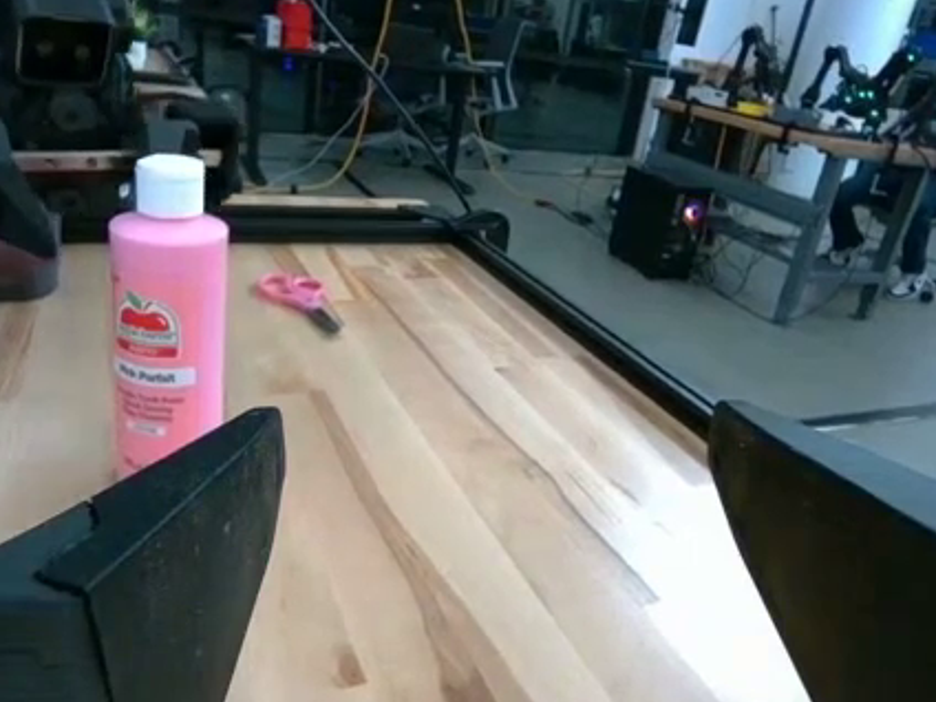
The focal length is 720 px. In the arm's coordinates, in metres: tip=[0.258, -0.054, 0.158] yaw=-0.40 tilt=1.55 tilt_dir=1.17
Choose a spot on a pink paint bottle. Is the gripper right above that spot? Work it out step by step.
Pink paint bottle: pixel (168, 239)
Going straight down, the gripper lands: below the picture
Gap right in the picture ≈ -0.123 m
Gap up in the picture ≈ 0.191 m
Picture right, in the arm's axes = (cos(yaw), sin(yaw)) = (cos(-0.40), sin(-0.40)) = (0.921, -0.389)
Picture up, in the arm's axes = (-sin(yaw), cos(yaw)) = (0.389, 0.921)
Move = gap right × picture right + gap up × picture up = -0.123 × (0.921, -0.389) + 0.191 × (0.389, 0.921) = (-0.039, 0.224) m
Goal = tip + move = (0.258, -0.054) + (-0.039, 0.224) = (0.219, 0.170) m
Distance to move = √((-0.039)² + 0.224²) = 0.227 m
Lined up (within 0.02 m)? 0.227 ≥ 0.02, so no
